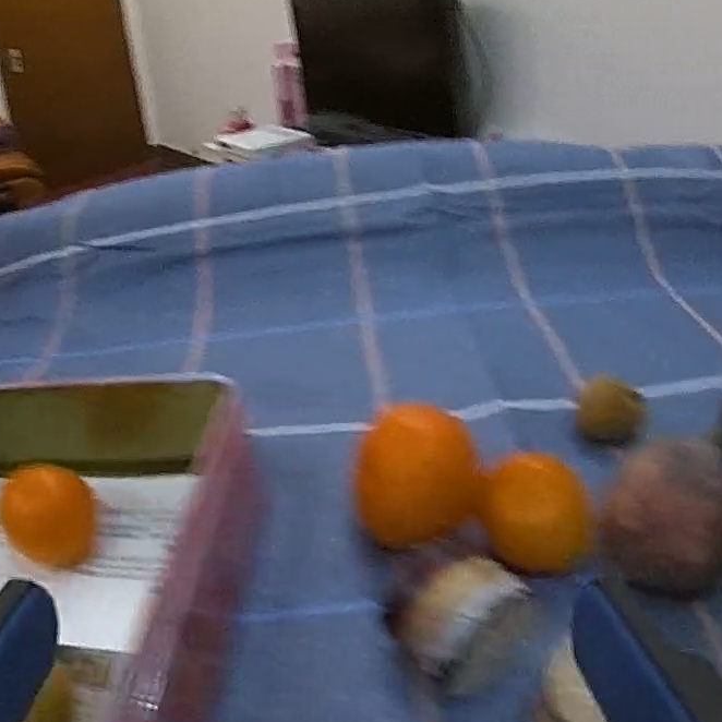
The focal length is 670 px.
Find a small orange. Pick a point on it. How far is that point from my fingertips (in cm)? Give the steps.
Where the fingertips would meet: at (311, 574), depth ≈ 13.1 cm
Small orange: at (419, 470), depth ≈ 19.4 cm
Ahead = object depth − fingertip depth = 19.4 − 13.1 = 6.3 cm
Right of the fingertips ≈ 3.2 cm
Down from the fingertips ≈ -1.4 cm
Distance = √(ahead² + right² + down²) = √(6.3² + 3.2² + (-1.4)²) = 7.2 cm
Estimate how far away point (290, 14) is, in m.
1.902
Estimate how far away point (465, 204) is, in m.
0.379
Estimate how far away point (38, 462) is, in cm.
26.6
